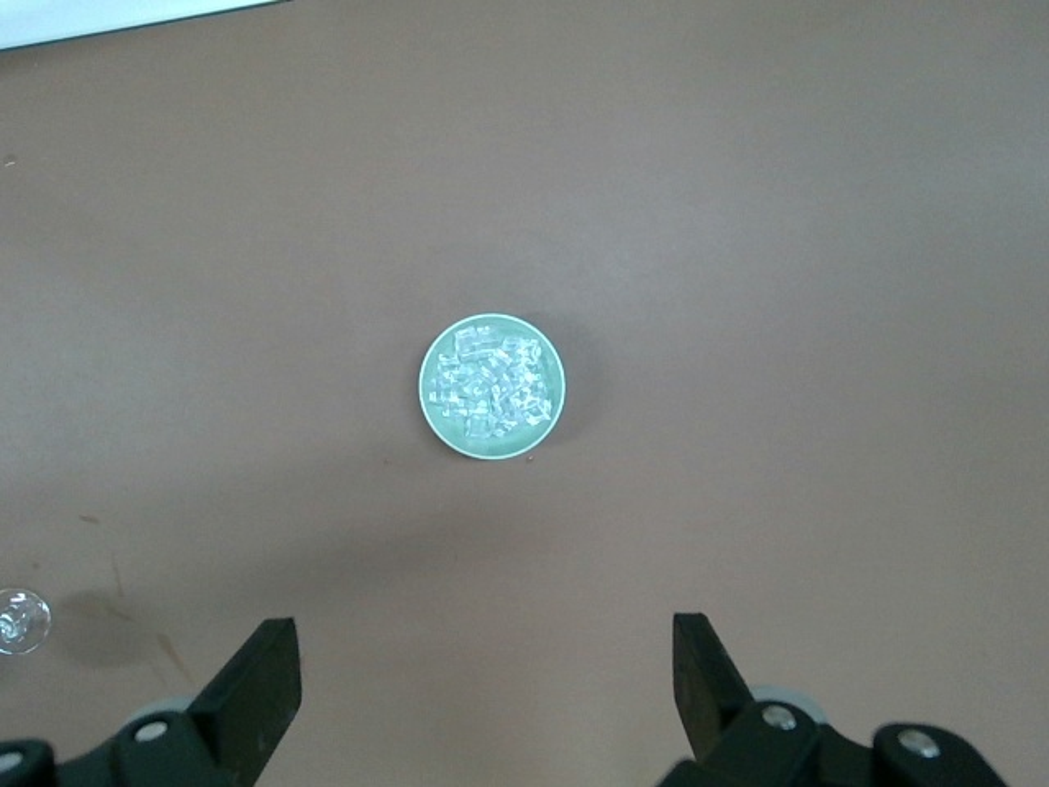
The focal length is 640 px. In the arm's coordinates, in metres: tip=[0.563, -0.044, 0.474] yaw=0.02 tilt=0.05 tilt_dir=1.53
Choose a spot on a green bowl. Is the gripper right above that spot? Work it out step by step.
Green bowl: pixel (515, 443)
Spot straight below the gripper: (511, 426)
Gap right in the picture ≈ 0.004 m
Gap up in the picture ≈ -0.015 m
Picture right, in the arm's axes = (cos(yaw), sin(yaw)) = (cos(0.02), sin(0.02)) = (1.000, 0.020)
Picture up, in the arm's axes = (-sin(yaw), cos(yaw)) = (-0.020, 1.000)
Move = gap right × picture right + gap up × picture up = 0.004 × (1.000, 0.020) + (-0.015) × (-0.020, 1.000) = (0.004, -0.015) m
Target = tip + move = (0.563, -0.044) + (0.004, -0.015) = (0.567, -0.059) m
Length of the move = √(0.004² + (-0.015)²) = 0.016 m
Lined up (within 0.02 m)? 0.016 < 0.02, so yes
